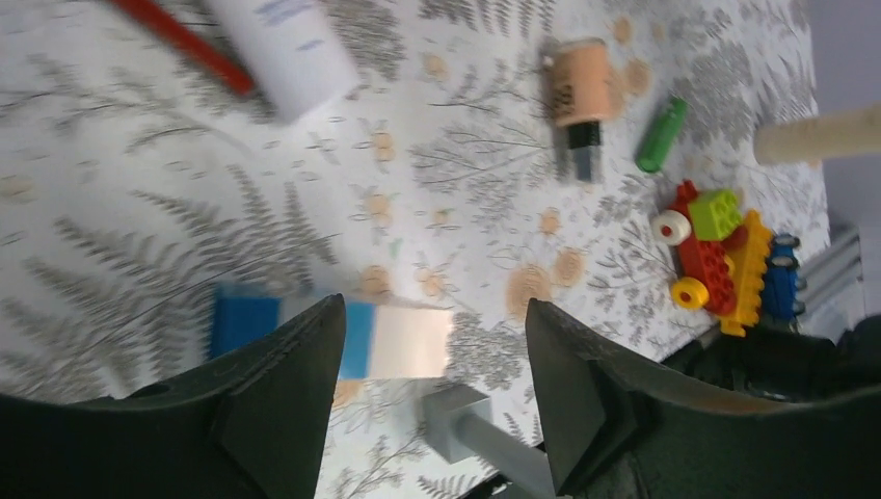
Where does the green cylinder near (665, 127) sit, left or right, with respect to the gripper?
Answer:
For the green cylinder near (665, 127), it's right.
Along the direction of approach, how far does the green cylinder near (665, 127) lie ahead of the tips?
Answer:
23.3 cm.
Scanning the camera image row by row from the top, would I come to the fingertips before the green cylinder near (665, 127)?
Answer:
No.
